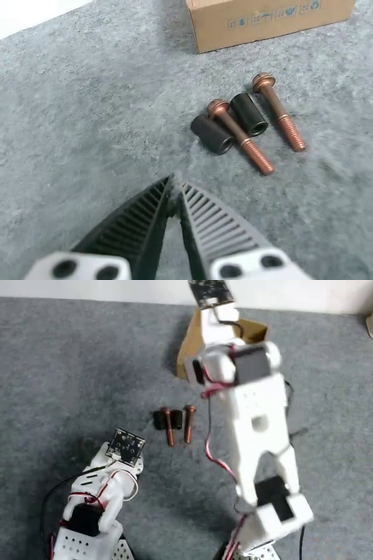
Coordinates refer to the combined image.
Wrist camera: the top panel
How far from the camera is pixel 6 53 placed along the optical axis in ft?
1.194

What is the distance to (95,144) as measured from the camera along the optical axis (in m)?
0.243

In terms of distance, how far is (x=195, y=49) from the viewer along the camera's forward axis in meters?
0.283

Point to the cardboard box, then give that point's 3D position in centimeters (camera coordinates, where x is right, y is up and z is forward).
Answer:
(251, 36), at (6.4, 10.3, 26.4)

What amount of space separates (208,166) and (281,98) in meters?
0.088

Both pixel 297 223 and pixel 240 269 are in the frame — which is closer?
pixel 240 269

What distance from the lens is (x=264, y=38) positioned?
26.7cm

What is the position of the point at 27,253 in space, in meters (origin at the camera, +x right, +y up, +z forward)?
(-0.122, -0.087, 0.201)

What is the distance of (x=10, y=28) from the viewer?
38.3 cm

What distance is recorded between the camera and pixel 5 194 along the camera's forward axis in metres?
0.235

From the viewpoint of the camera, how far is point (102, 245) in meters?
0.084

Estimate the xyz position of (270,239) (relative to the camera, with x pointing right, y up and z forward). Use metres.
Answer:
(0.054, -0.064, 0.171)

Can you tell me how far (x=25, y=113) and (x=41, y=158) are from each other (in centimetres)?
7.3

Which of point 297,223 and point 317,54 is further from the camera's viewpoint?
point 317,54

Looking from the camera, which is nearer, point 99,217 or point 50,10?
point 99,217

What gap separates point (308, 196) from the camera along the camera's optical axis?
0.179 metres

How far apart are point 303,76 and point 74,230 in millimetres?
229

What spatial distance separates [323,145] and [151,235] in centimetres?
15.6
